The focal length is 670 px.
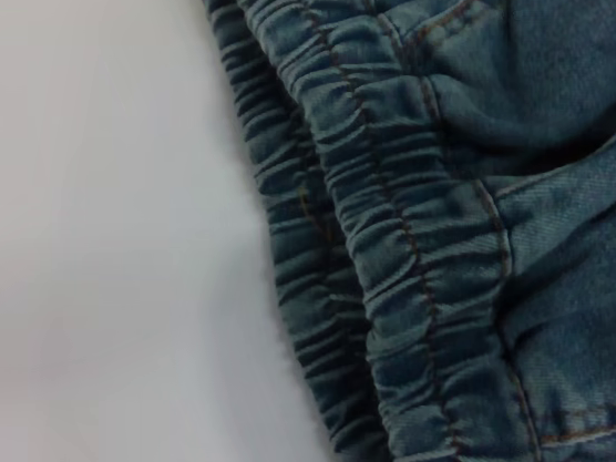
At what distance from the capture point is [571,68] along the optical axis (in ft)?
0.749

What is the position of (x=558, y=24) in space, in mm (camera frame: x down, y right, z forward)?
(-70, 85, 232)

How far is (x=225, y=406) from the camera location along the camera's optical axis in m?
0.218

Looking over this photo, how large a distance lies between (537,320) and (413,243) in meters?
0.045

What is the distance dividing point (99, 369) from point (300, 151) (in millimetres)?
99

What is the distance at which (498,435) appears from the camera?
0.199m

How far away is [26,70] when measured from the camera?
247mm

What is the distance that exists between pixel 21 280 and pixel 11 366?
29mm

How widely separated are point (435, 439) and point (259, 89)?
0.421ft

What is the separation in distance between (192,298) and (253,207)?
0.122 ft

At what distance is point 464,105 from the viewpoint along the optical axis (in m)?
0.222

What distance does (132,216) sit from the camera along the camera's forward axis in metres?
0.233

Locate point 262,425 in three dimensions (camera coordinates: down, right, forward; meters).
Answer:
(0.063, -0.015, 0.216)

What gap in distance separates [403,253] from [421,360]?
33 millimetres

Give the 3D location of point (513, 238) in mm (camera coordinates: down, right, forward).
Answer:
(2, 61, 202)

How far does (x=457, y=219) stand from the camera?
0.207 meters

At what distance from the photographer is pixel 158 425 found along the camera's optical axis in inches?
8.58

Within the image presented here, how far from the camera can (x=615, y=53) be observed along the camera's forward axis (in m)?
0.231
